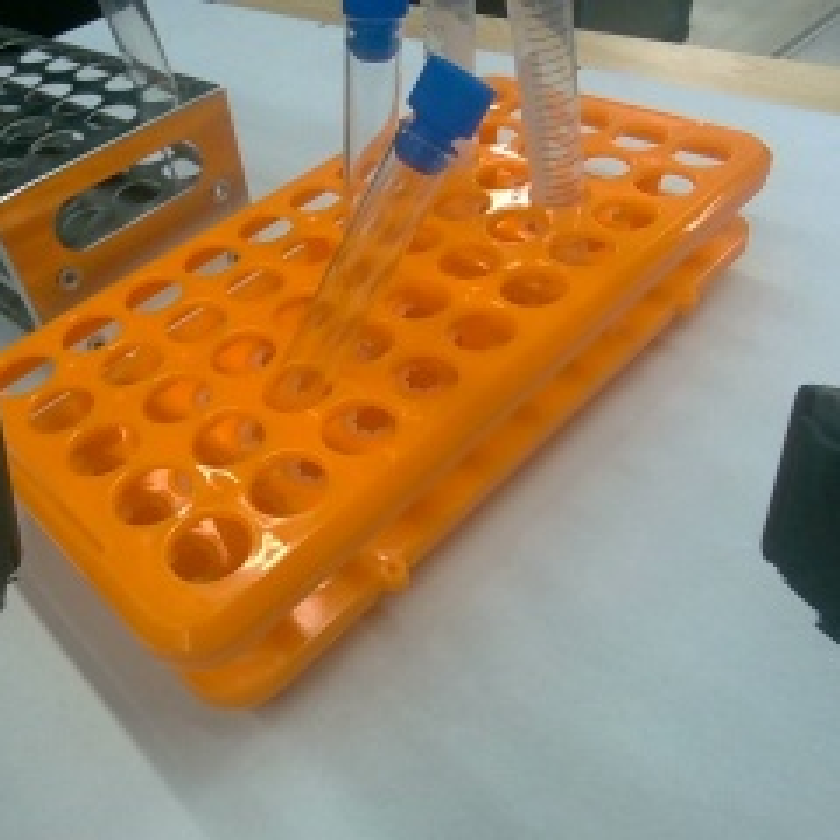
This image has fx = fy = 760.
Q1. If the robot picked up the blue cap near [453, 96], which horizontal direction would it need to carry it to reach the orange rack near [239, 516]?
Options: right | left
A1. left

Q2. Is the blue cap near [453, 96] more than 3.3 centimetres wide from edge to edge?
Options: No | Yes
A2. No

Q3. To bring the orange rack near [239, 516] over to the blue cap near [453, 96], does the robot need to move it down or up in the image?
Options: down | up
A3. up

